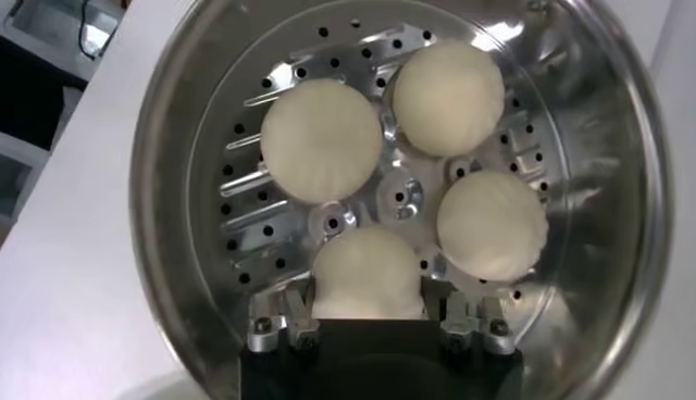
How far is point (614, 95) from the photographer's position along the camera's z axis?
0.218 metres

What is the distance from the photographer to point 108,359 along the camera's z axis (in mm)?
344

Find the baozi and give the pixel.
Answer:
(368,272)

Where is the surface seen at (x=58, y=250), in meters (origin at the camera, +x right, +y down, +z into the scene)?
(-0.283, 0.047, 0.340)

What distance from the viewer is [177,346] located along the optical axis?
0.156 metres

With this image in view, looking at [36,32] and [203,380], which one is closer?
[203,380]

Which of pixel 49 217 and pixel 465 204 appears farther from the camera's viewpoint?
pixel 49 217

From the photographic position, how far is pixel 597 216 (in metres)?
0.239

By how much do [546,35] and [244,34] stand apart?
0.200 meters

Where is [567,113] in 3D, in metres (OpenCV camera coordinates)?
(0.155, -0.064, 0.255)

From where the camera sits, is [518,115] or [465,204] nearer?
[465,204]

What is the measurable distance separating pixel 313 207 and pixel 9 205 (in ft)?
3.188

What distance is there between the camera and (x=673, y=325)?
35.3 cm

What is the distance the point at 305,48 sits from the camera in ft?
0.802

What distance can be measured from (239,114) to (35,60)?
826 mm

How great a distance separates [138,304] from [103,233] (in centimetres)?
7.9

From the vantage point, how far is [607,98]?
0.223 m

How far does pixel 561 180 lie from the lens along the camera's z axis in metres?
0.267
